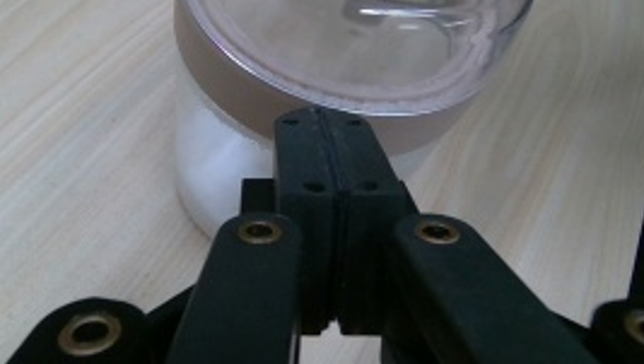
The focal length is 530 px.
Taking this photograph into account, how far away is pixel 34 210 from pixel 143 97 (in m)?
0.060

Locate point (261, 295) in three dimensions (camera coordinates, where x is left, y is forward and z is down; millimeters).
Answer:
(7, 63, 13)

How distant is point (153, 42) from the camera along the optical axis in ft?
0.715

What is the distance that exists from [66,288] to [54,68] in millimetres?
91

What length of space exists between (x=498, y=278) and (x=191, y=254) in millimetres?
131

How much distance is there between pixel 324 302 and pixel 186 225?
0.110m

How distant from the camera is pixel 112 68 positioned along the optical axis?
0.206 metres

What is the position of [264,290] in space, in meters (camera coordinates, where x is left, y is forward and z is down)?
(0.007, 0.063, 0.013)

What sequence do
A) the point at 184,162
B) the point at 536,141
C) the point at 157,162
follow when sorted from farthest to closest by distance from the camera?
the point at 536,141 → the point at 157,162 → the point at 184,162

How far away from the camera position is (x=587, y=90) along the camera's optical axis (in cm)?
26.6

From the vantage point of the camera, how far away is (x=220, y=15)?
103mm

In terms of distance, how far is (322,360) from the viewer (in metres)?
0.173

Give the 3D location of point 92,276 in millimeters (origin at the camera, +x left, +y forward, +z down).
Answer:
(75, 167, 31)

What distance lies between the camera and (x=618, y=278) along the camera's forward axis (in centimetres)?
21.6

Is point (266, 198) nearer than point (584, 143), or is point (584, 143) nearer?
point (266, 198)

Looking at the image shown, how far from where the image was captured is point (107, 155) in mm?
188

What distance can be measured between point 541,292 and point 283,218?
158 millimetres

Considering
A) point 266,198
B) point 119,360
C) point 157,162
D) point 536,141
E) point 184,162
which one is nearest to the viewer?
point 119,360

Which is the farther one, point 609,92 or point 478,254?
point 609,92

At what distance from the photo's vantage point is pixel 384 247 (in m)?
0.079

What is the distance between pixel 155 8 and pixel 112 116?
6.2 cm

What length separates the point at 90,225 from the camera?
0.573ft

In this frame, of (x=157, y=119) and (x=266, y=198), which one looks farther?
(x=157, y=119)
